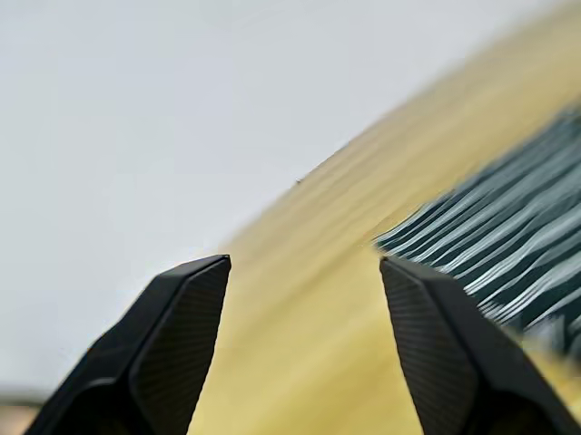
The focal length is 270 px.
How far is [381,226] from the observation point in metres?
0.391

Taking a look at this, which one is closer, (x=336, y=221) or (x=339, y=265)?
(x=339, y=265)

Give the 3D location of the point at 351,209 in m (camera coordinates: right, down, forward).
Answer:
(0.103, -0.046, 0.485)

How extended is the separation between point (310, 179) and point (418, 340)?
2.367 ft

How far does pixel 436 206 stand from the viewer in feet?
1.165

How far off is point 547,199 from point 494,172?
9.1 centimetres

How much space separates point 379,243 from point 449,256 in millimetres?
102

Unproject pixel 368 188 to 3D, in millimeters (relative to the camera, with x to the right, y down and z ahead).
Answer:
(139, -87, 512)

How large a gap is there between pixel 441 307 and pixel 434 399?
0.021m

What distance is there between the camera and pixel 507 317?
0.198 metres

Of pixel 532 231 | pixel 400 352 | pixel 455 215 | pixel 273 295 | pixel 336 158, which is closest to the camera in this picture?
pixel 400 352

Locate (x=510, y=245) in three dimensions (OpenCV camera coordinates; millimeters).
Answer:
(192, 9, 244)

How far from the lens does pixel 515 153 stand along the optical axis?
0.350 metres

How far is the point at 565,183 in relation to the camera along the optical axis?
0.879 ft

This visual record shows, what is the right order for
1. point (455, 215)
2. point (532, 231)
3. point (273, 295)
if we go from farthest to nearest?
point (273, 295) → point (455, 215) → point (532, 231)

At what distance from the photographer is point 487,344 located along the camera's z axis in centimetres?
5.3

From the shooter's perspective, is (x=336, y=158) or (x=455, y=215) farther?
(x=336, y=158)

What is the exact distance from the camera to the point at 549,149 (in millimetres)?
319

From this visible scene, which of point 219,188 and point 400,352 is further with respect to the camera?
point 219,188

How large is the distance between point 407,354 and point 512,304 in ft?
0.587

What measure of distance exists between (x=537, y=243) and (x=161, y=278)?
28.7 cm

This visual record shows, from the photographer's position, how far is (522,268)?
219 millimetres

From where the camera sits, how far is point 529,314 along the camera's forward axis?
7.51 inches
